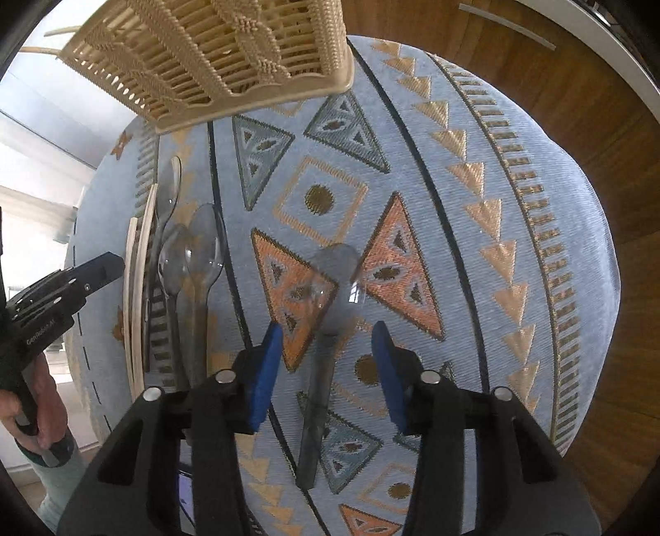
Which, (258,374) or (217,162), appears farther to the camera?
(217,162)

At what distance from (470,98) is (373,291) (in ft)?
0.578

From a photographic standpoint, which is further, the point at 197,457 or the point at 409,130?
the point at 409,130

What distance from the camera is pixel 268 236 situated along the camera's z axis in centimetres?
16.0

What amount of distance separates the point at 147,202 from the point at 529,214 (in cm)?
29.4

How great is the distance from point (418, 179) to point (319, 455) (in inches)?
7.81

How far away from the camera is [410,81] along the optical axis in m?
0.158

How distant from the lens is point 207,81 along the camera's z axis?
129 millimetres

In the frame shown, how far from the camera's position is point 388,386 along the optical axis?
8.7 cm

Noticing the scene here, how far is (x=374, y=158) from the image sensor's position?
15.5 centimetres

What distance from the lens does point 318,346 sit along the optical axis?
0.149m

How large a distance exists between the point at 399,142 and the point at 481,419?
16.5cm

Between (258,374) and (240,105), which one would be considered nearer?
(258,374)

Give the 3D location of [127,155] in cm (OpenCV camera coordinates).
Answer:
(-21.0, -11.8, 18.2)

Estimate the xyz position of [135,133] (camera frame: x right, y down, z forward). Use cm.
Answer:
(-20.8, -14.6, 18.5)

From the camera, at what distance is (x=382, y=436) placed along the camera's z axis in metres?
0.137

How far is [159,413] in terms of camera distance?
5.6cm
